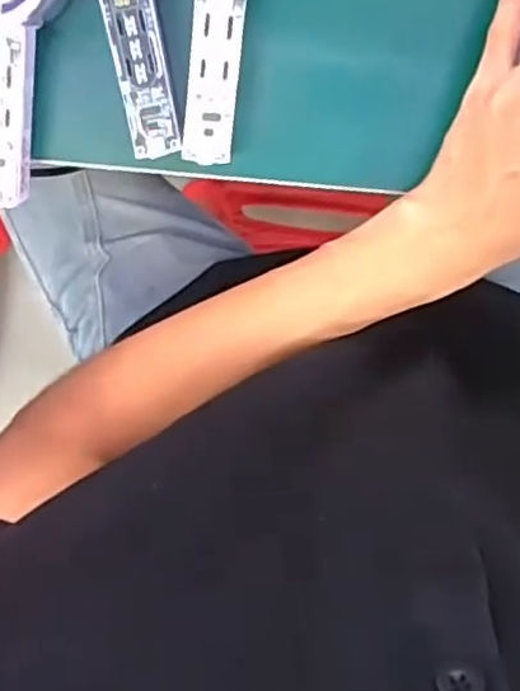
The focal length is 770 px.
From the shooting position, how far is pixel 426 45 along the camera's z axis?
42.2cm

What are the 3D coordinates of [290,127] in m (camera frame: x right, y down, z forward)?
(0.017, -0.124, 0.426)

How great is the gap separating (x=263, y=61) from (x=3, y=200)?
16.2 centimetres

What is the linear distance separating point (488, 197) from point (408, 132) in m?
0.072

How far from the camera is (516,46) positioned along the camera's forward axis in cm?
38.0

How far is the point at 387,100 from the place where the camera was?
429 millimetres

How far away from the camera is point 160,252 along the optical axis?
59.0cm

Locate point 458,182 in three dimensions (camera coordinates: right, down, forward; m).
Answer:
(0.099, -0.084, 0.392)

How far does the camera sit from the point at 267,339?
1.365ft

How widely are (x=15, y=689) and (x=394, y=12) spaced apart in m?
0.371

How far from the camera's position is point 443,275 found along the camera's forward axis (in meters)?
0.401

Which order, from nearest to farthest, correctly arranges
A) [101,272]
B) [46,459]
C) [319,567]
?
[319,567]
[46,459]
[101,272]

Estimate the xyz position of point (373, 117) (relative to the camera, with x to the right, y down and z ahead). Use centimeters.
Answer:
(6.4, -13.1, 43.0)

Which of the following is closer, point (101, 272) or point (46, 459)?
point (46, 459)

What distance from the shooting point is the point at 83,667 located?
230 mm

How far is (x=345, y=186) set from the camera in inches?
17.08

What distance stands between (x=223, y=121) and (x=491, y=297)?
0.849ft

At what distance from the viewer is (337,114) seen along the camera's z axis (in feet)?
1.410

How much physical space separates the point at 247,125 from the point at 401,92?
0.089 metres

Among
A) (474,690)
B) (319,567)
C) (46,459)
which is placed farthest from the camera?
(46,459)

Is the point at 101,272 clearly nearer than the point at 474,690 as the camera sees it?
No

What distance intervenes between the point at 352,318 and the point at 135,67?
17.1 centimetres
